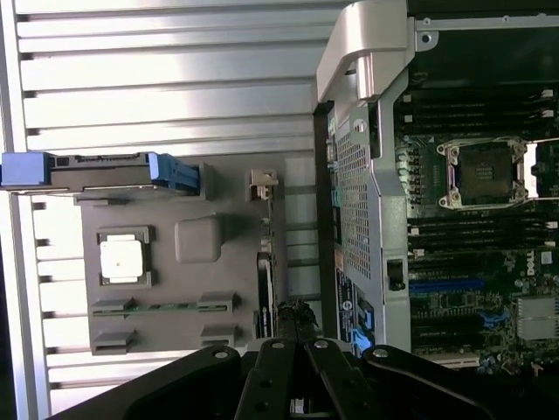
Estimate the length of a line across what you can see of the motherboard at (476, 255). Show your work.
True span ≈ 30.0 cm
Opposite edges: (476, 89), (476, 371)
Apparent span = 371 - 89 = 282 px
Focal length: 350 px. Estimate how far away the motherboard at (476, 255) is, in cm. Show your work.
Distance = focal length · true span / apparent span = 350 · 30.0 / 282 = 37.2 cm
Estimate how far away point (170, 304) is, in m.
0.363
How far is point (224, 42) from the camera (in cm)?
36.9
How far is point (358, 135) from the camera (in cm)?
22.2
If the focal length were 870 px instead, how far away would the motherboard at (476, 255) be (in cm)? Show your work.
Distance = focal length · true span / apparent span = 870 · 30.0 / 282 = 92.6 cm
